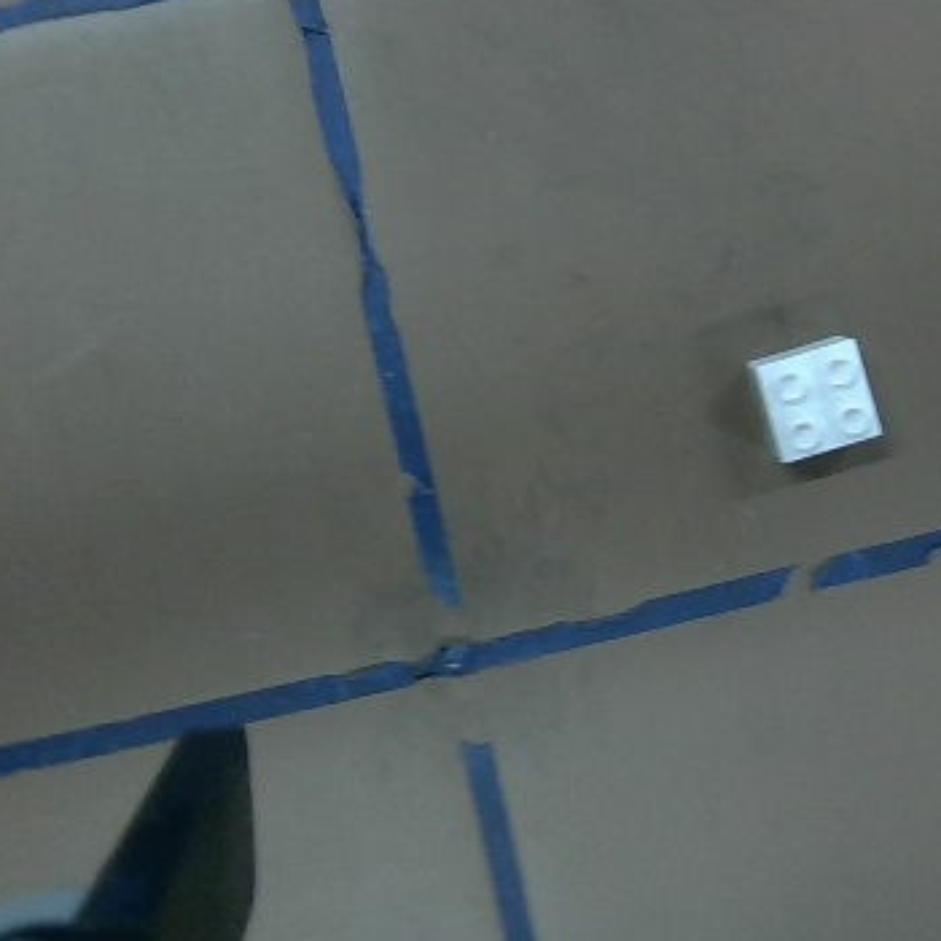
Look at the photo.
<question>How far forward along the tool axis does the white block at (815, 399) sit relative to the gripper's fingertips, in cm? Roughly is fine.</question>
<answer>23 cm</answer>
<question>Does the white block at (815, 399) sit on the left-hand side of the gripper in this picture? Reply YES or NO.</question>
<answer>NO</answer>
